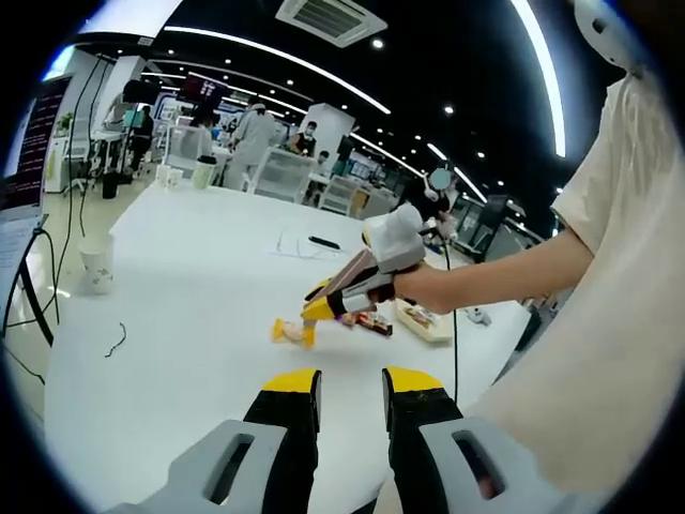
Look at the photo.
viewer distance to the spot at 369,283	29.3 centimeters
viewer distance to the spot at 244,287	41.1 centimeters
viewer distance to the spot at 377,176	535.3 centimeters
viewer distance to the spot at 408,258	28.1 centimeters
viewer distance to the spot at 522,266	24.4 centimeters
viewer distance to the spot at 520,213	440.9 centimeters
